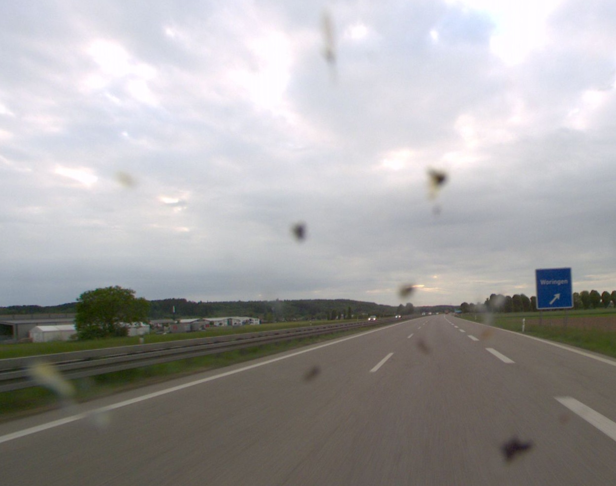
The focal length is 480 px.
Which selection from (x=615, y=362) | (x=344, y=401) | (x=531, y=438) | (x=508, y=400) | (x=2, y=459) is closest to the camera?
(x=531, y=438)

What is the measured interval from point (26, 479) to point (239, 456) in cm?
192

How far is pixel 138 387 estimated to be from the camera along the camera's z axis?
38.0ft

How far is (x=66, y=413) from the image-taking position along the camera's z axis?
883cm

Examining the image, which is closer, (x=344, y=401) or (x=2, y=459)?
(x=2, y=459)

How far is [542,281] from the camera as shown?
33.6 meters

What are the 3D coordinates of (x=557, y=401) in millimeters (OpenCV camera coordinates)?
(4092, 2553, 6980)

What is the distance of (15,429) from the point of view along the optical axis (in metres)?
7.85

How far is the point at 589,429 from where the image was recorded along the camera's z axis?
5.16m

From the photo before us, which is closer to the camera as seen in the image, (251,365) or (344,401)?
(344,401)

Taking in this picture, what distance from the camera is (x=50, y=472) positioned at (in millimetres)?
5350

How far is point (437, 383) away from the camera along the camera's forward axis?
9.68m

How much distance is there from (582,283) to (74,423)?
3431 centimetres

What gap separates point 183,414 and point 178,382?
4.36 meters

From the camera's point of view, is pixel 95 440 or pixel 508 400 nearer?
pixel 95 440

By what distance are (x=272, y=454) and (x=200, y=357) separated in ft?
39.6

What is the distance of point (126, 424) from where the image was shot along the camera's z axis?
7504 millimetres

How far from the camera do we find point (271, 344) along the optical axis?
2224 cm

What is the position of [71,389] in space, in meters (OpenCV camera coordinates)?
(-4.57, 2.98, 10.75)

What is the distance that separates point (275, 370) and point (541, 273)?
89.2 feet

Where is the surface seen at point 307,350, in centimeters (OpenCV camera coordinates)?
(7, 471, 2153)

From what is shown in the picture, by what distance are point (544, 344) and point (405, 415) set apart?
16294 mm

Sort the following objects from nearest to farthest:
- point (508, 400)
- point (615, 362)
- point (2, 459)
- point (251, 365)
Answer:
1. point (2, 459)
2. point (508, 400)
3. point (615, 362)
4. point (251, 365)
